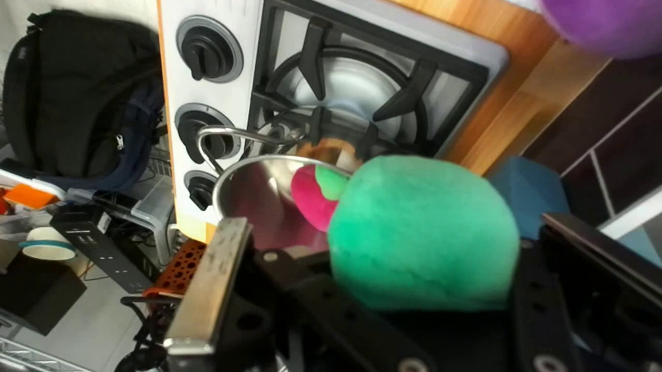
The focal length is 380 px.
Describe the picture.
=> A gripper holds a soft green object near a shiny metal pot beside a gas stove, with a dark backpack and assorted items in the background.
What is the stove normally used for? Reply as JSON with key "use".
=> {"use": "cooking food"}
Give the 3D distance separating the pink plush near [309, 200] and the black bag near [83, 103]. [mm] Leave out the unit.
=> 891
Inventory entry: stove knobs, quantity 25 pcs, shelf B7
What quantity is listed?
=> The listed quantity is 25 pcs.
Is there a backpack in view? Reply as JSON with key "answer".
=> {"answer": "yes"}
